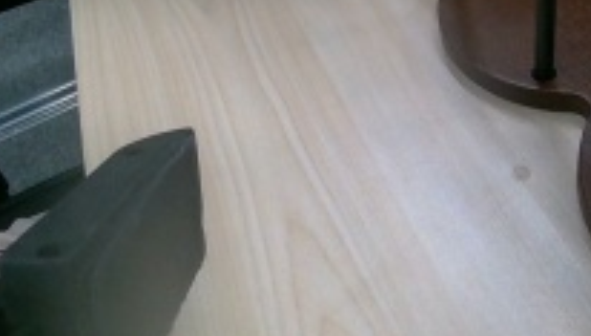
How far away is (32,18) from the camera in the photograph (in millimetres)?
1599

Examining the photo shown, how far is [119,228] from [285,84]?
201mm

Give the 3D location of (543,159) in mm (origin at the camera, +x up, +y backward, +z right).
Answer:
(3, -209, 87)

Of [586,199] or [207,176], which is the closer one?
[586,199]

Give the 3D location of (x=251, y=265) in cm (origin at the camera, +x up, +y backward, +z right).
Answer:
(-3.3, -22.2, -1.4)

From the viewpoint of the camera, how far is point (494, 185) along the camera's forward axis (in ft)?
0.686

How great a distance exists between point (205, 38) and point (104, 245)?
24.7 cm

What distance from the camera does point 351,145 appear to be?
0.240m

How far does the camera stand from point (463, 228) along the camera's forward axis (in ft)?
0.668

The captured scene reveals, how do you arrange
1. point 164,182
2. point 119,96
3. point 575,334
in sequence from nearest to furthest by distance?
point 164,182, point 575,334, point 119,96

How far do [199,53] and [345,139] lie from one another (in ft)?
0.322

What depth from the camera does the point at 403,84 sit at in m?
0.250

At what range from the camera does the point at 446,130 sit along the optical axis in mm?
230

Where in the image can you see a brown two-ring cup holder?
[523,15]

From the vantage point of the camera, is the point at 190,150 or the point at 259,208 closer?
the point at 190,150

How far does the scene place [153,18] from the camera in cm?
33.1

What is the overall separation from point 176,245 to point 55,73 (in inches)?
57.24

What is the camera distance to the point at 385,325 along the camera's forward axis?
0.193 meters
